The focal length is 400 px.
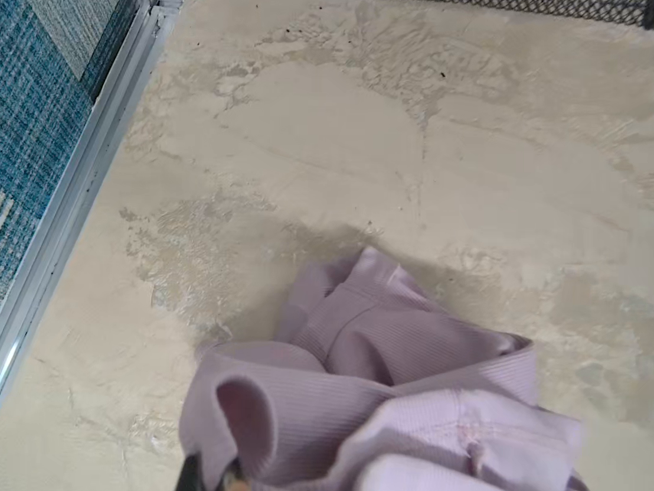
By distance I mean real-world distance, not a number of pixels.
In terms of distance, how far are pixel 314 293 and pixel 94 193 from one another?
0.219m

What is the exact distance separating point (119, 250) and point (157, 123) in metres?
0.121

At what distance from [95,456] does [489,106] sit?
39.8cm

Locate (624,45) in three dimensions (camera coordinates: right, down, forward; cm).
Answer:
(22.0, -14.6, 39.5)

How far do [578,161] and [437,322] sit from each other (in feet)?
0.604

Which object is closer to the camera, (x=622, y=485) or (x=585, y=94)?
(x=622, y=485)

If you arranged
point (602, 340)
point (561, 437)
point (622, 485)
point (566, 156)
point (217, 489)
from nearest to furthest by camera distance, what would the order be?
point (217, 489) < point (561, 437) < point (622, 485) < point (602, 340) < point (566, 156)

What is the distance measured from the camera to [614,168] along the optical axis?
35.8cm

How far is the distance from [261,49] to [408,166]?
0.566ft

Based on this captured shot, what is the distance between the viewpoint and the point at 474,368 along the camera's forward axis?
0.740ft

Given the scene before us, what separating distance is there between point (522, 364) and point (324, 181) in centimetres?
17.6

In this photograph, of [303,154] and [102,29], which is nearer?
[303,154]

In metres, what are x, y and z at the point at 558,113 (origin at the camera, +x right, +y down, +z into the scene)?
(0.167, -0.095, 0.371)

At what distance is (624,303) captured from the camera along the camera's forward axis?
1.066 feet

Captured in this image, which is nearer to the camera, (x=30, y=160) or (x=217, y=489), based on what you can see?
(x=217, y=489)

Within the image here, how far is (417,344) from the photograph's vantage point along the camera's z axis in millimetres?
246

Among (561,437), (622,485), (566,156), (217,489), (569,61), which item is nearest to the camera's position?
(217,489)

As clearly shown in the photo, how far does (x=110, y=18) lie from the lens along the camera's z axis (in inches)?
15.86

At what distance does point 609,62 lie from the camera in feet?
1.274

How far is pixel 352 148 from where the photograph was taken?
350mm

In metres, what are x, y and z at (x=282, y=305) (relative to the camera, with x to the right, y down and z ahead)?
(-0.036, 0.042, 0.302)

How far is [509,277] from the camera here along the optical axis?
0.324 m

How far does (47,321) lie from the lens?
0.279 m
